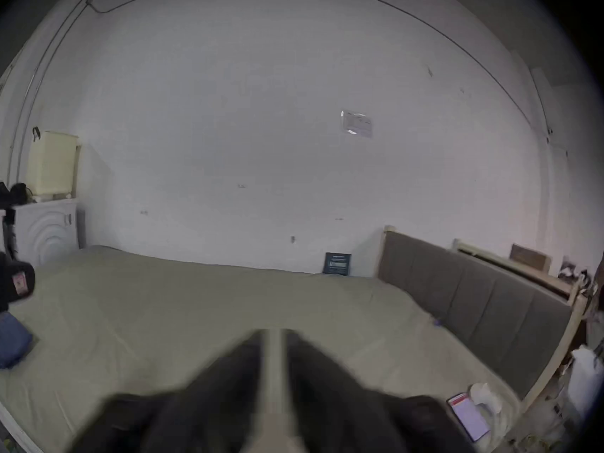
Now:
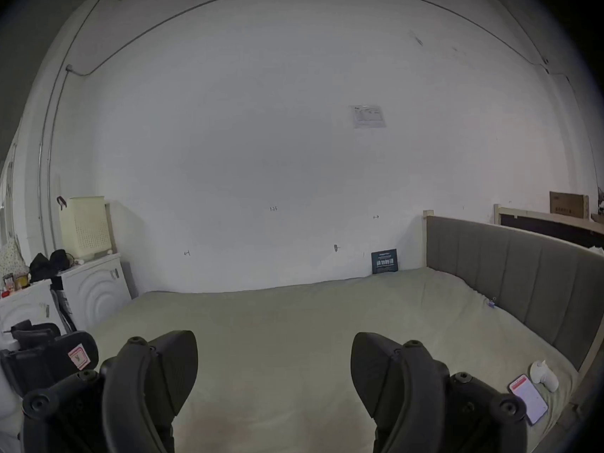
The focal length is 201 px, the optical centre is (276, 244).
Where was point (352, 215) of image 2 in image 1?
[316, 212]
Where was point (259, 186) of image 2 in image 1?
[232, 161]
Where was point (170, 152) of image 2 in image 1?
[156, 107]
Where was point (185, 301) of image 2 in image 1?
[132, 261]
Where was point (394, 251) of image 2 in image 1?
[348, 256]
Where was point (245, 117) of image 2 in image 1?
[240, 92]
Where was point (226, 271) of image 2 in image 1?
[179, 239]
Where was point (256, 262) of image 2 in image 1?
[210, 236]
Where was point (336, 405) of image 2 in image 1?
[268, 389]
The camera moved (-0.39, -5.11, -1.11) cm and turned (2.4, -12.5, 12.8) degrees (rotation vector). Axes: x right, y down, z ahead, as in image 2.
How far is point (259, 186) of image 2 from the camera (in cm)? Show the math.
Match in image 1: (232, 161)
Lens distortion: small
With the camera's turn undone = (232, 161) rotated by (-2.4, 12.5, -12.8) degrees = (261, 180)
Parallax in y = 180 − 186 = -6 px, too small to triangulate
Depth by eye ≈ 115.8 cm
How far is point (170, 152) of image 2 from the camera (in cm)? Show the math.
Match in image 1: (156, 107)
Lens distortion: too large to triangulate
Depth by eye ≈ 118.4 cm
